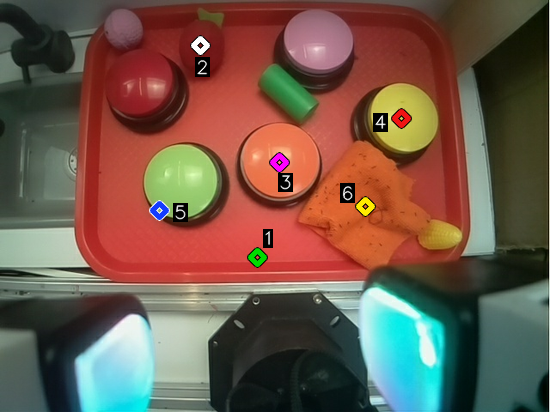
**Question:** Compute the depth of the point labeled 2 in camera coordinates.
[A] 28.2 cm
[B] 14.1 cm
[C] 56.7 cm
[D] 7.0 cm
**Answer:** A

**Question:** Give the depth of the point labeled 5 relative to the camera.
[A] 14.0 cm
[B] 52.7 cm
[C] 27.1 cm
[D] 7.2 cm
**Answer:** C

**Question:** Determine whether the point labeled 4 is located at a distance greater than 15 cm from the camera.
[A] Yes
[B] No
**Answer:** A

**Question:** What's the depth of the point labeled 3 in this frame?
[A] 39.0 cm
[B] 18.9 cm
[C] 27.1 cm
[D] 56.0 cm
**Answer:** C

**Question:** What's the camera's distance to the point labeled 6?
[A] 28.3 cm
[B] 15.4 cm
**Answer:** A

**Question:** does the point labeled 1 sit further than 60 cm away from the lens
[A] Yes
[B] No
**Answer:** B

